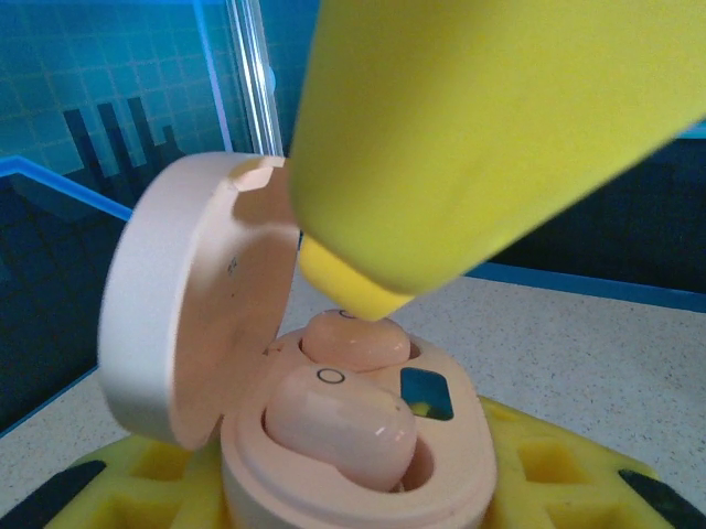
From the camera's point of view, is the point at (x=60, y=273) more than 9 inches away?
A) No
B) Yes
B) Yes
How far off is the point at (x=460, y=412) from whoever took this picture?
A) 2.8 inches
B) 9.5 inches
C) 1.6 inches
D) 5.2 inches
A) 2.8 inches
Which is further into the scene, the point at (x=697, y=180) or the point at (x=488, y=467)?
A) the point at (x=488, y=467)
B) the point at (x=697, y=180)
B) the point at (x=697, y=180)
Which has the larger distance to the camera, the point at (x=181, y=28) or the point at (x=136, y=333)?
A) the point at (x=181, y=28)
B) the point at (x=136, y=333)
A) the point at (x=181, y=28)
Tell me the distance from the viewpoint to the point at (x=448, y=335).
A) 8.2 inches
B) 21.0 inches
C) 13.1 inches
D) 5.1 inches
B) 21.0 inches
